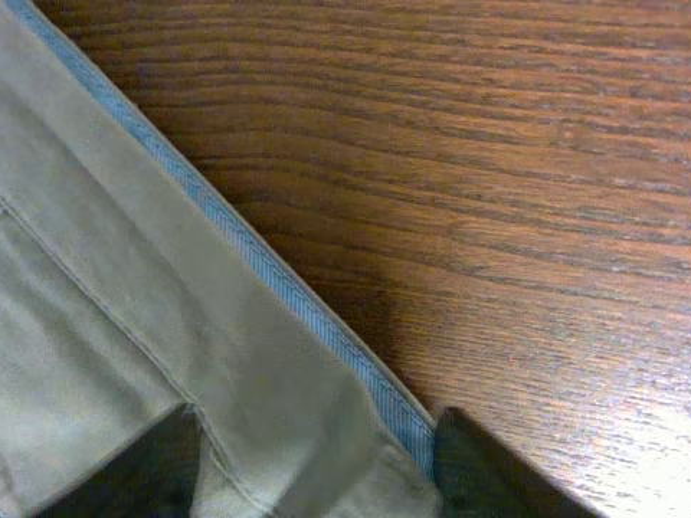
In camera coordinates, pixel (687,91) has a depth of 9.8 centimeters.
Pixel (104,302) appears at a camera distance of 11.8 centimeters.
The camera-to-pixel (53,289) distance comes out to 12.0 centimeters.
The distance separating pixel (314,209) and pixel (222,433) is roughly 6.3 centimeters.
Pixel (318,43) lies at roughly 11.0 centimeters from the camera.
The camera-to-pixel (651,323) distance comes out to 10.6 centimeters.
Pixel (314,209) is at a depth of 11.7 centimeters.
